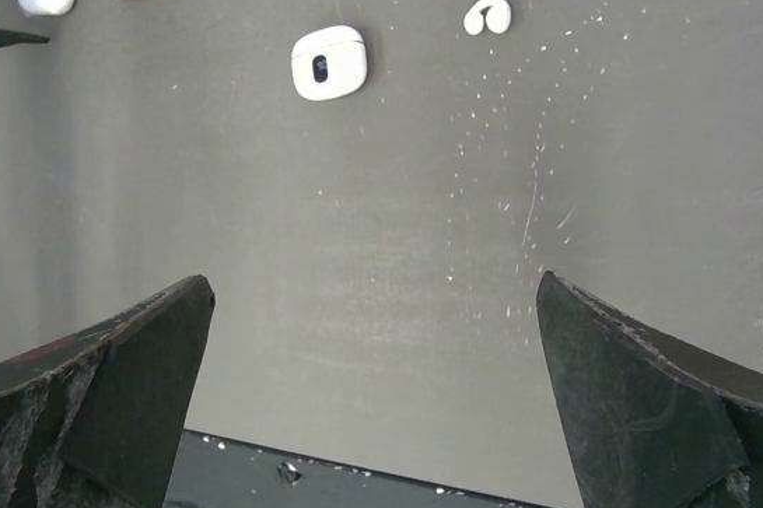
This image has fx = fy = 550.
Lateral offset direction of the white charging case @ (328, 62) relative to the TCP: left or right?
left
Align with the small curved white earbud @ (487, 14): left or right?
right
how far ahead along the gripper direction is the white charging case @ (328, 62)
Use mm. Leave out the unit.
224
